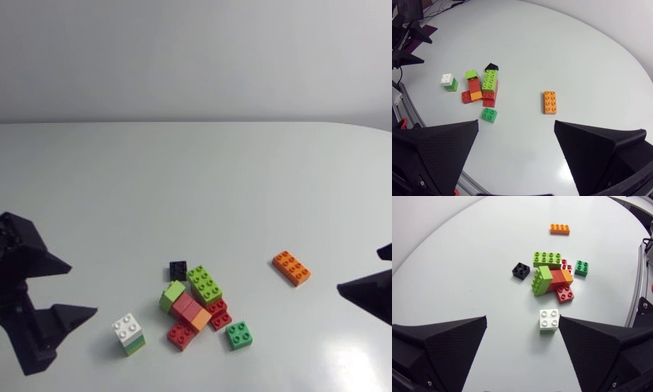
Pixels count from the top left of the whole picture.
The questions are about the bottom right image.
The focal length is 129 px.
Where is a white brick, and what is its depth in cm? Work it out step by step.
Pixel: (548, 319)
Edge pixels: (549, 309), (549, 330)
Apparent span = 330 - 309 = 21 px
True span: about 3.5 cm
Depth = focal length * true span / apparent span = 129 * 3.5 / 21 = 21.5 cm
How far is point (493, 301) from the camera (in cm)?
29.2
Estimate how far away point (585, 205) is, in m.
0.49
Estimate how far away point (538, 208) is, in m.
0.49
